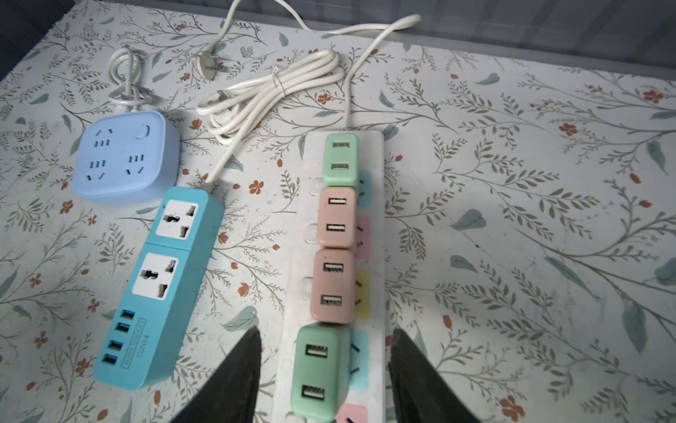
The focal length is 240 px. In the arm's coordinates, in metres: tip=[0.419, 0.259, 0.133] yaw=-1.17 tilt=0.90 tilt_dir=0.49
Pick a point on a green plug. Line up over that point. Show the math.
Green plug: pixel (319, 374)
Spot straight below the gripper: (332, 335)
Offset right in the image ≈ -0.007 m
Offset up in the image ≈ -0.017 m
Image right, in the arm's axes = (cos(yaw), sin(yaw)) = (cos(-1.17), sin(-1.17)) = (0.390, -0.921)
Image up, in the arm's axes = (-sin(yaw), cos(yaw)) = (0.921, 0.390)
Move = offset right · image right + offset up · image up = -0.007 · (0.390, -0.921) + (-0.017) · (0.921, 0.390) = (-0.018, 0.000) m
Goal = tip + move = (0.419, 0.259) + (-0.018, 0.000) = (0.401, 0.259) m
Distance to move = √((-0.018)² + 0.000²) = 0.018 m
Already lined up (within 0.02 m)? 0.018 < 0.02, so yes
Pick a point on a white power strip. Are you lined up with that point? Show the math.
White power strip: pixel (373, 249)
Spot straight below the gripper: (332, 335)
Offset right in the image ≈ 0.032 m
Offset up in the image ≈ 0.057 m
Image right, in the arm's axes = (cos(yaw), sin(yaw)) = (cos(-1.17), sin(-1.17)) = (0.390, -0.921)
Image up, in the arm's axes = (-sin(yaw), cos(yaw)) = (0.921, 0.390)
Move = offset right · image right + offset up · image up = 0.032 · (0.390, -0.921) + 0.057 · (0.921, 0.390) = (0.065, -0.007) m
Goal = tip + move = (0.419, 0.259) + (0.065, -0.007) = (0.484, 0.252) m
Distance to move = √(0.065² + (-0.007)²) = 0.065 m
Lined up (within 0.02 m)? 0.065 ≥ 0.02, so no
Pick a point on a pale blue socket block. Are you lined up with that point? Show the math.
Pale blue socket block: pixel (124, 157)
Spot straight below the gripper: (332, 335)
Offset right in the image ≈ -0.224 m
Offset up in the image ≈ 0.160 m
Image right, in the arm's axes = (cos(yaw), sin(yaw)) = (cos(-1.17), sin(-1.17)) = (0.390, -0.921)
Image up, in the arm's axes = (-sin(yaw), cos(yaw)) = (0.921, 0.390)
Move = offset right · image right + offset up · image up = -0.224 · (0.390, -0.921) + 0.160 · (0.921, 0.390) = (0.060, 0.269) m
Goal = tip + move = (0.419, 0.259) + (0.060, 0.269) = (0.479, 0.528) m
Distance to move = √(0.060² + 0.269²) = 0.276 m
Lined up (within 0.02 m)? 0.276 ≥ 0.02, so no
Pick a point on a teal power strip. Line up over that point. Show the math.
Teal power strip: pixel (164, 286)
Spot straight below the gripper: (332, 335)
Offset right in the image ≈ -0.150 m
Offset up in the image ≈ 0.035 m
Image right, in the arm's axes = (cos(yaw), sin(yaw)) = (cos(-1.17), sin(-1.17)) = (0.390, -0.921)
Image up, in the arm's axes = (-sin(yaw), cos(yaw)) = (0.921, 0.390)
Move = offset right · image right + offset up · image up = -0.150 · (0.390, -0.921) + 0.035 · (0.921, 0.390) = (-0.026, 0.152) m
Goal = tip + move = (0.419, 0.259) + (-0.026, 0.152) = (0.393, 0.411) m
Distance to move = √((-0.026)² + 0.152²) = 0.154 m
Already lined up (within 0.02 m)? 0.154 ≥ 0.02, so no
